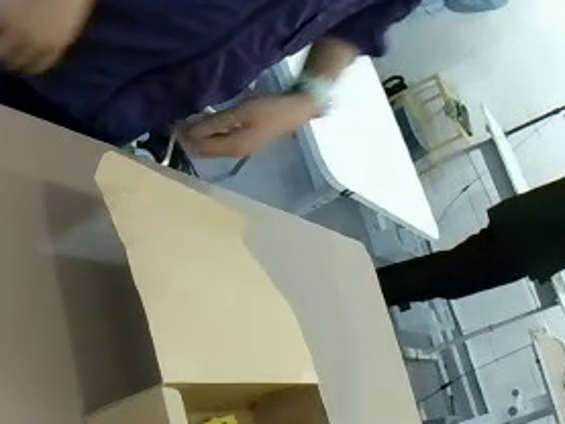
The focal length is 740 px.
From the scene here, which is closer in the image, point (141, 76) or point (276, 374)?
point (276, 374)

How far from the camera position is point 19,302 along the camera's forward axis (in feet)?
1.753

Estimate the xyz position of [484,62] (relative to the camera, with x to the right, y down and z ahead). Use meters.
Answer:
(1.283, -0.981, 4.574)

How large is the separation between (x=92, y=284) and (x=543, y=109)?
414.3 cm

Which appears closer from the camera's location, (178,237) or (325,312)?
(178,237)

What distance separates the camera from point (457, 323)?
4061 mm

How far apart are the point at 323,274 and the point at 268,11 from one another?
0.444m

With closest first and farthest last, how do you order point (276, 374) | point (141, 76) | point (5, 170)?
point (5, 170)
point (276, 374)
point (141, 76)

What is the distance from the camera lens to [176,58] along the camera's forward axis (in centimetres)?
72.6

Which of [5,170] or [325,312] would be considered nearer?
[5,170]

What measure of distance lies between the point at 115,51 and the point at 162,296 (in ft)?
0.916

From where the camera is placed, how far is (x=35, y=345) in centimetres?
53.0

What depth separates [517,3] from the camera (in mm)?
4497

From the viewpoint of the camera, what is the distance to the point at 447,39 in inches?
187.24

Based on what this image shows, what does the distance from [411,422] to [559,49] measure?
149.16 inches

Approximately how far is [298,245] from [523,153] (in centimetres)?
364.3

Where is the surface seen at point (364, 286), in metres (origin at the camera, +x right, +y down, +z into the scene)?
(0.127, 0.114, 1.141)

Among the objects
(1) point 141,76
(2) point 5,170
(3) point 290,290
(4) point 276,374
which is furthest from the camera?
(3) point 290,290

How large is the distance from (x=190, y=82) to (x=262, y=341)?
0.917ft

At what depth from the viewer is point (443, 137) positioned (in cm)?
467.8

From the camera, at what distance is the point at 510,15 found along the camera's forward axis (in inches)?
177.65

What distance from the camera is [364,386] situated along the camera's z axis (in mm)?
991

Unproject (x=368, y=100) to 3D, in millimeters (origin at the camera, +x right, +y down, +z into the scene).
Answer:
(195, -256, 1672)
